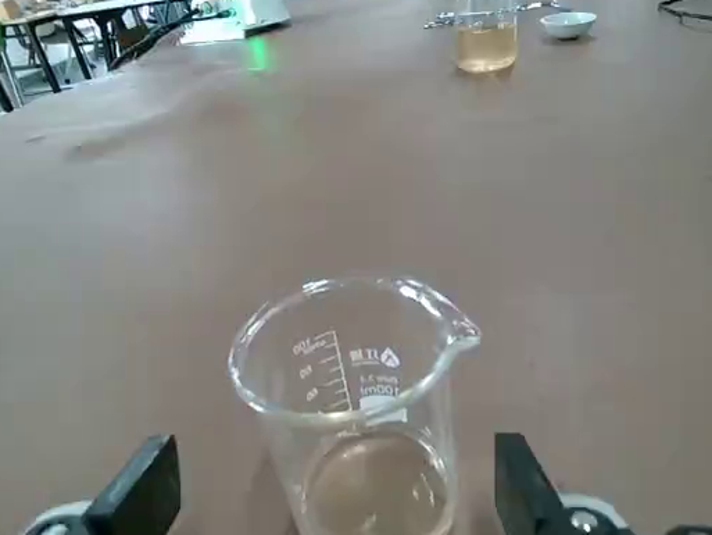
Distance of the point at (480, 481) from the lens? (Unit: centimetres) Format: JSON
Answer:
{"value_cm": 18.2}
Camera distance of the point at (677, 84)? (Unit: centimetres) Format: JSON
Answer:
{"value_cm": 48.4}
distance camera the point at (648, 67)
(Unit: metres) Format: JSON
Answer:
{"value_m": 0.536}
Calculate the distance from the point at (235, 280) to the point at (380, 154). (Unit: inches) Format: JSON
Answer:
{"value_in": 7.3}
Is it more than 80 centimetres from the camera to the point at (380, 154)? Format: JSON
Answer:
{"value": false}
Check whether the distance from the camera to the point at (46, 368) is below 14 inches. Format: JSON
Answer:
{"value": true}
